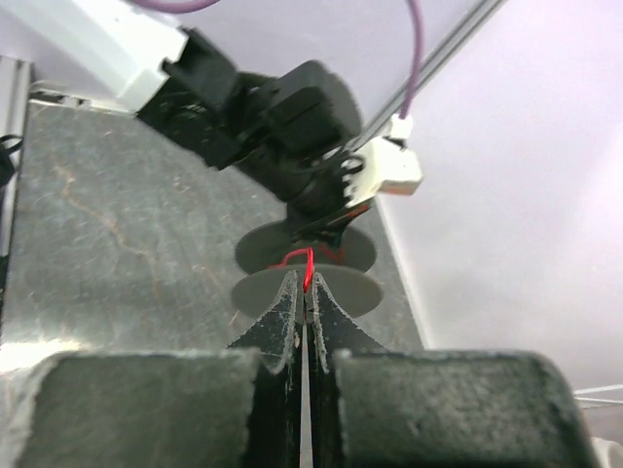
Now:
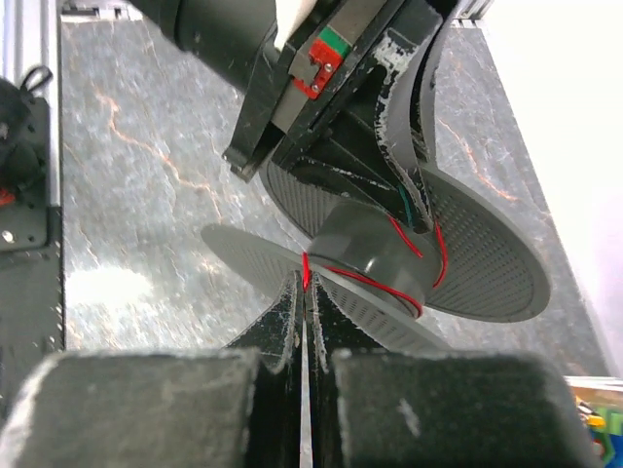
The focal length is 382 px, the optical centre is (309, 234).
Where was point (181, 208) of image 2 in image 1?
[122, 268]
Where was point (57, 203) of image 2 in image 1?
[5, 253]
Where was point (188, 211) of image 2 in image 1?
[128, 271]
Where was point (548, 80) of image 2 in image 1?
[404, 202]
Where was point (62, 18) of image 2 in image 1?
[31, 99]
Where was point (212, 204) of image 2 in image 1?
[149, 268]
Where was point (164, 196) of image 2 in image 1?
[107, 257]
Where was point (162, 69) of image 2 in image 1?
[116, 154]
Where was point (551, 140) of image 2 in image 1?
[407, 244]
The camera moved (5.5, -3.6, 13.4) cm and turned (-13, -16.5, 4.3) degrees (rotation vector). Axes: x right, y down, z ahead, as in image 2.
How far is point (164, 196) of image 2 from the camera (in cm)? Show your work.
Match in image 1: (107, 257)
Lens distortion: small
Without the rotation = (107, 257) rotated by (13, 16.5, -4.3) degrees = (230, 181)
Disparity in x = 230 - 164 = 66 px
Pixels from centre = 230 - 309 = -79 px
Depth = (focal length · move right - pixels from centre · move ahead) / disparity = (382 · 5.5 - (-79) · 13.4) / 66 = (2101 - (-1058.6)) / 66 = 3159.6 / 66 = 47.9 cm
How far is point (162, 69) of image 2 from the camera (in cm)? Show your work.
Match in image 1: (116, 154)
Lens distortion: small
Without the rotation = (116, 154) rotated by (13, 16.5, -4.3) degrees = (223, 81)
Disparity in x = 223 - 162 = 61 px
Pixels from centre = 223 - 309 = -86 px
Depth = (focal length · move right - pixels from centre · move ahead) / disparity = (382 · 5.5 - (-86) · 13.4) / 61 = (2101 - (-1152.4)) / 61 = 3253.4 / 61 = 53.3 cm
